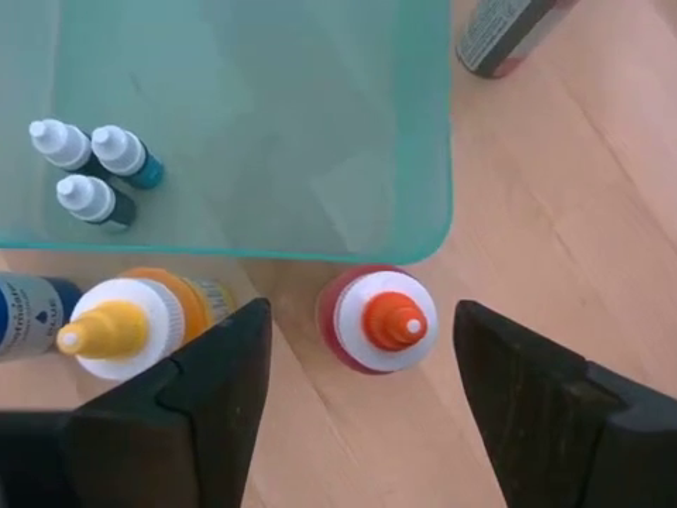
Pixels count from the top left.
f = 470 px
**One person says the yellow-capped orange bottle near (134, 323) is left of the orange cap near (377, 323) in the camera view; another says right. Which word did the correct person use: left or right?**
Left.

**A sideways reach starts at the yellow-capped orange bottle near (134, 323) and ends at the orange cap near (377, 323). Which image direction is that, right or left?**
Right.

